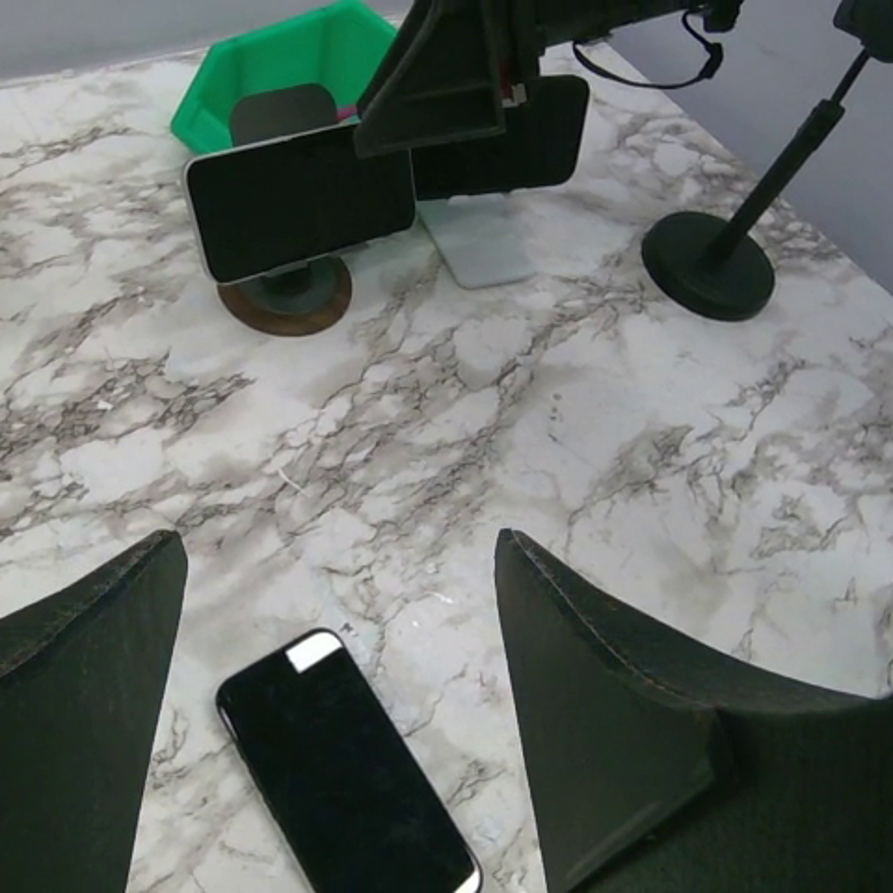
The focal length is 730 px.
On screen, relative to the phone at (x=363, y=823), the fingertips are higher.
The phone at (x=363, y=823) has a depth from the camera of 13.4 in.
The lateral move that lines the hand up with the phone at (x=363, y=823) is 0.1 in to the right.
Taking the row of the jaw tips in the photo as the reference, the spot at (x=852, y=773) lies below it.
